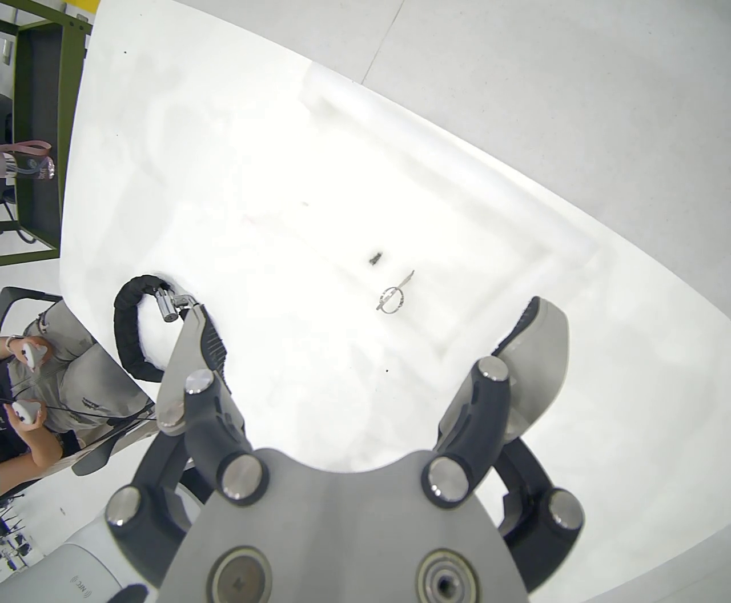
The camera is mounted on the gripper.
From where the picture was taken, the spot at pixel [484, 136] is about 0.245 meters away.
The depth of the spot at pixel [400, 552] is 0.048 meters.
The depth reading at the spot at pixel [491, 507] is 0.297 meters.
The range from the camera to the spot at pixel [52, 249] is 0.747 meters.
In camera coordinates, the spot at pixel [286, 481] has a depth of 0.058 meters.
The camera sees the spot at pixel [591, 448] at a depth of 0.247 meters.
